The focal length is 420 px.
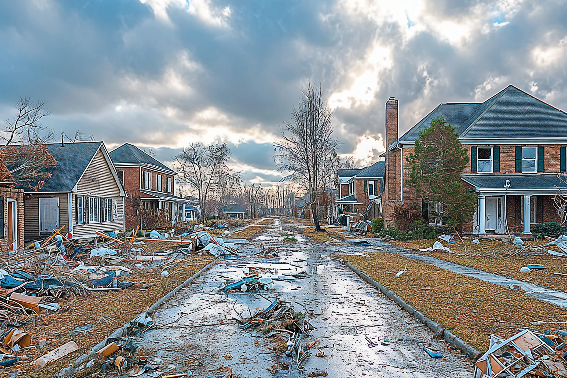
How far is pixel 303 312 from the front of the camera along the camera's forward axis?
27.4 feet

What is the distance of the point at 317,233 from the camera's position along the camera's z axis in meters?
38.1

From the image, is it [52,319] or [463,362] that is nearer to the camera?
[463,362]

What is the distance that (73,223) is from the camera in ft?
78.9

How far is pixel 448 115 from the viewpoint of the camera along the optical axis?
3366 centimetres

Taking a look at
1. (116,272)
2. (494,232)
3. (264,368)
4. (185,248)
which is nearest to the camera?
(264,368)

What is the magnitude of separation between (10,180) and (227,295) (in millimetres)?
14882

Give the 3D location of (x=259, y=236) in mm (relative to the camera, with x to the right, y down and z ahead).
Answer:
(-2013, 4003, 34869)

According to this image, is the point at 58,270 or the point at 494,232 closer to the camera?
the point at 58,270

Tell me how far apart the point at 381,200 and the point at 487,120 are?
37.0ft

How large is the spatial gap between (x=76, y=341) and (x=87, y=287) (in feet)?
14.1

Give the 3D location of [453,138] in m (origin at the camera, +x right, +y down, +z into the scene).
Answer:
(10.28, -2.96, 26.08)

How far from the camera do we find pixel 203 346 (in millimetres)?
6612

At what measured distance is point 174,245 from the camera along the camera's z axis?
23.5m

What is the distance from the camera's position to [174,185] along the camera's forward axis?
50.4m

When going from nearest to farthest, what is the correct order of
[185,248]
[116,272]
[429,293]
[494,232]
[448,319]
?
1. [448,319]
2. [429,293]
3. [116,272]
4. [185,248]
5. [494,232]

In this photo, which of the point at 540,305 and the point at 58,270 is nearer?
the point at 540,305

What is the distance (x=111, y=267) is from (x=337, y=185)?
50899 millimetres

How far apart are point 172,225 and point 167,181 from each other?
11696 millimetres

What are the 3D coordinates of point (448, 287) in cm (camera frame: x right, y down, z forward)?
(429, 260, 1092)

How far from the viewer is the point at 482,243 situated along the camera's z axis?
2308 centimetres

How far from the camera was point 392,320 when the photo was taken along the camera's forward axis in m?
8.24

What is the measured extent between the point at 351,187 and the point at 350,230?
23999mm
